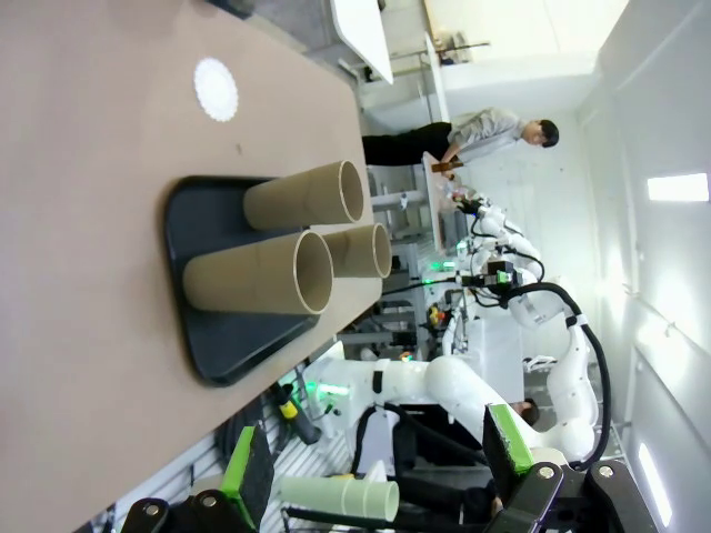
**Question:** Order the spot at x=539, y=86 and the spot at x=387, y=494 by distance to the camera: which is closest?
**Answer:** spot at x=387, y=494

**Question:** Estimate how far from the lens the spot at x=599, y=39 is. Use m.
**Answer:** 3.54

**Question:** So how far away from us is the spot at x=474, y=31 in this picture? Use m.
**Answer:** 4.23

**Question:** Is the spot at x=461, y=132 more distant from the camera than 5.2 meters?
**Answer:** No

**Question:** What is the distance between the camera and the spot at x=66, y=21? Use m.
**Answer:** 0.27

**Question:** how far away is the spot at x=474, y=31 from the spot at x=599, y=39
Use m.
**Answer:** 1.56

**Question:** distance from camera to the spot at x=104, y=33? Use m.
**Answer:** 0.33

